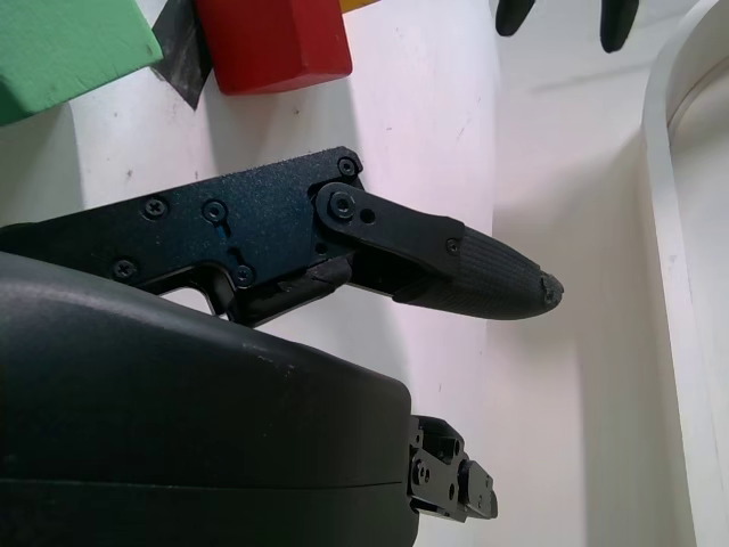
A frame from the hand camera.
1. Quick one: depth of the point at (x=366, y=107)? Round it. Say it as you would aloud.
Thirty-three centimetres
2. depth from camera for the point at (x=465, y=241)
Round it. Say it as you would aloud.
Ten centimetres
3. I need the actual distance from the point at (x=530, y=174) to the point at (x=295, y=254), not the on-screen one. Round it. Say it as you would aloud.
Ninety-two centimetres
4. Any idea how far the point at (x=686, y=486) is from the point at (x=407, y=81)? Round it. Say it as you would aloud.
Sixty centimetres
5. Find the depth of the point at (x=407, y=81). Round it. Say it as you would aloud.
Forty centimetres
